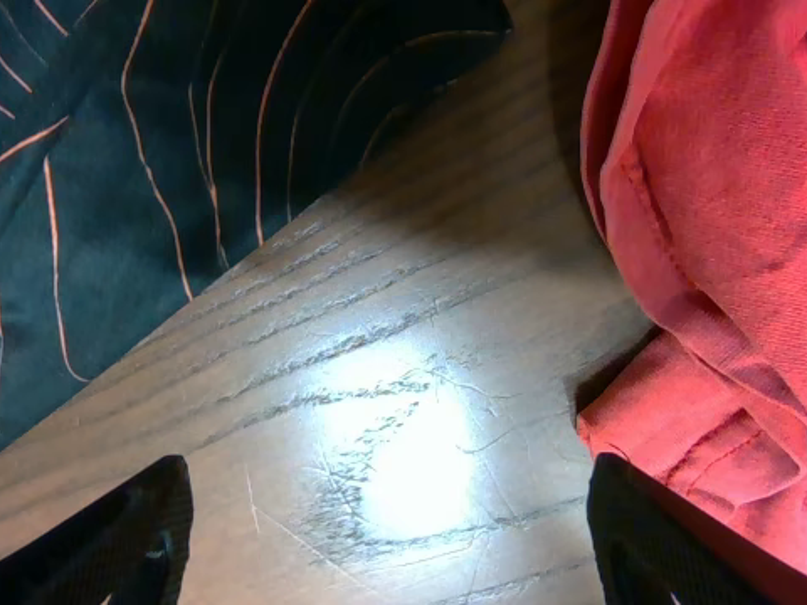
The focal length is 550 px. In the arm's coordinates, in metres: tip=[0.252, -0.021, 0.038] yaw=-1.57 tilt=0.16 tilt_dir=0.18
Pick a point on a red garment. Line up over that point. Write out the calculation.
Red garment: at (755, 118)
Going straight down, the gripper lands at: (393, 374)
Error right in the image ≈ 0.072 m
Error up in the image ≈ 0.065 m
Image right, in the arm's axes = (cos(yaw), sin(yaw)) = (cos(-1.57), sin(-1.57)) = (0.001, -1.000)
Image up, in the arm's axes = (-sin(yaw), cos(yaw)) = (1.000, 0.001)
Move = error right · image right + error up · image up = 0.072 · (0.001, -1.000) + 0.065 · (1.000, 0.001) = (0.065, -0.072) m
New position = tip + move = (0.252, -0.021) + (0.065, -0.072) = (0.317, -0.093) m
Distance to move = √(0.065² + (-0.072)²) = 0.097 m
Lined up before moving (within 0.02 m)? 0.097 ≥ 0.02, so no
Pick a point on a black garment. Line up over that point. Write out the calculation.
Black garment: at (101, 140)
Going straight down, the gripper lands at: (393, 374)
Error right in the image ≈ -0.065 m
Error up in the image ≈ 0.061 m
Image right, in the arm's axes = (cos(yaw), sin(yaw)) = (cos(-1.57), sin(-1.57)) = (0.001, -1.000)
Image up, in the arm's axes = (-sin(yaw), cos(yaw)) = (1.000, 0.001)
Move = error right · image right + error up · image up = -0.065 · (0.001, -1.000) + 0.061 · (1.000, 0.001) = (0.061, 0.065) m
New position = tip + move = (0.252, -0.021) + (0.061, 0.065) = (0.313, 0.044) m
Distance to move = √(0.061² + 0.065²) = 0.089 m
Lined up before moving (within 0.02 m)? 0.089 ≥ 0.02, so no
